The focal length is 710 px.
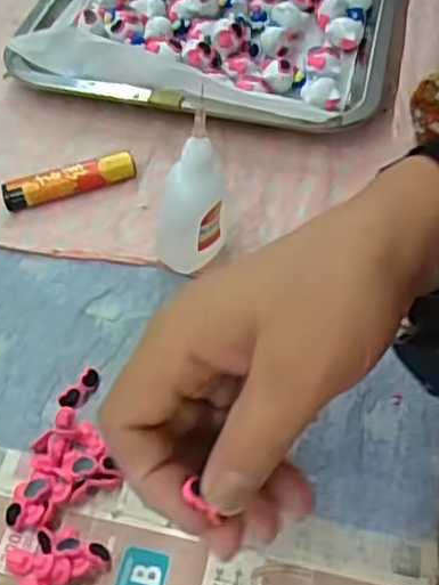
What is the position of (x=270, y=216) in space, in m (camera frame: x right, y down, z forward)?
(0.031, -0.046, 0.423)

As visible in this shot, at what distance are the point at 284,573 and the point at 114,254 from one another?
7.61 inches

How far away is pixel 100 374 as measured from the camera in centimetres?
36.2

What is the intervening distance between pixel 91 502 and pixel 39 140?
0.247 meters

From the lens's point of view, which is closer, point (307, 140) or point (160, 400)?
point (160, 400)

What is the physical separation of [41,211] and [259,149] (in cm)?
14.2

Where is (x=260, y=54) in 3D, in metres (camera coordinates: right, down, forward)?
(0.029, -0.167, 0.488)

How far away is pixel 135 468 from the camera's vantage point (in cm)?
25.8

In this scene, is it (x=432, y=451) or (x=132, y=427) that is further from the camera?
(x=432, y=451)

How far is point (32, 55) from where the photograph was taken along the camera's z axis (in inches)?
18.82

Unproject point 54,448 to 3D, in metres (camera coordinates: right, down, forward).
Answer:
(-0.075, 0.071, 0.330)

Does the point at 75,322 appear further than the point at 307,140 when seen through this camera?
No

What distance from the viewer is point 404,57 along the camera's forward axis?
504mm

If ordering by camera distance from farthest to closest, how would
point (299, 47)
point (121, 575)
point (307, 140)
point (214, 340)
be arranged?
point (299, 47)
point (307, 140)
point (121, 575)
point (214, 340)

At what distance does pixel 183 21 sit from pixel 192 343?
1.109ft

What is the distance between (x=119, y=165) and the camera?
0.432 meters

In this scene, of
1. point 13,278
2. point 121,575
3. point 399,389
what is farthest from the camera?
point 13,278

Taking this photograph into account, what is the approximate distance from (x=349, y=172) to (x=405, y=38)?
152mm

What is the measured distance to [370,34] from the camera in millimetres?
511

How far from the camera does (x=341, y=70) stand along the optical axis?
1.572 ft

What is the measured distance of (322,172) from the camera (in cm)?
43.9

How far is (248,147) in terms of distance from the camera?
0.453m

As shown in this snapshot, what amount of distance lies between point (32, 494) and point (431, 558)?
17.5cm
